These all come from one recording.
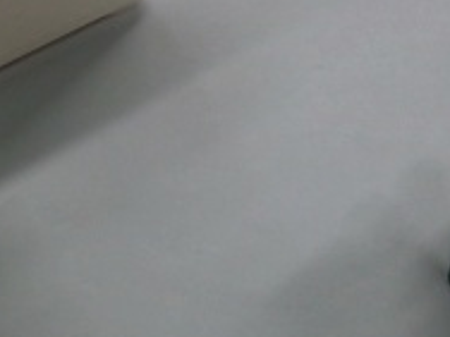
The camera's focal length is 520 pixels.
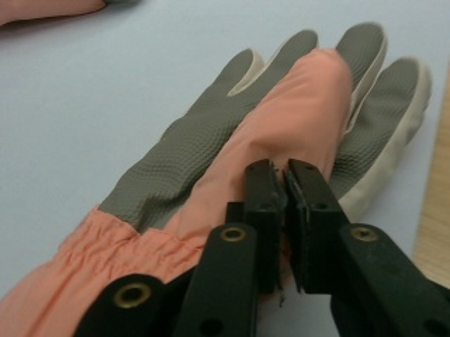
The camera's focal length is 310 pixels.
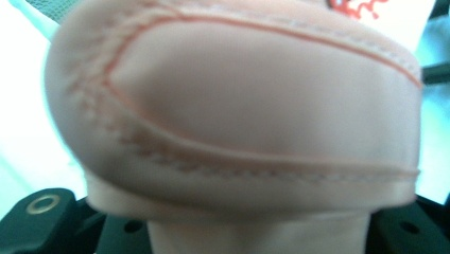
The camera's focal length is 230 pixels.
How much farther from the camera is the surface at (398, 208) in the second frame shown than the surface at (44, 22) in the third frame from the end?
45 millimeters.

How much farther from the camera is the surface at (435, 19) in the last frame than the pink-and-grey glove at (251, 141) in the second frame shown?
165 millimeters.

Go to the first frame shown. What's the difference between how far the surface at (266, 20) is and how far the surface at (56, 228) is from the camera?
29 millimeters.

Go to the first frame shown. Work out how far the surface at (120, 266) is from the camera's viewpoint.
96 millimeters.

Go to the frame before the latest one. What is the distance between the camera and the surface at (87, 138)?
198 millimeters.

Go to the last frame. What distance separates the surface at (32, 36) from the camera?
235 millimeters.

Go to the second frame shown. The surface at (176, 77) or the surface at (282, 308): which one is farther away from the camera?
The surface at (176, 77).

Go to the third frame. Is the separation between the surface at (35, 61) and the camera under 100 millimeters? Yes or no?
No.

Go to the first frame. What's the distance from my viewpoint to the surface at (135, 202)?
102 millimeters.

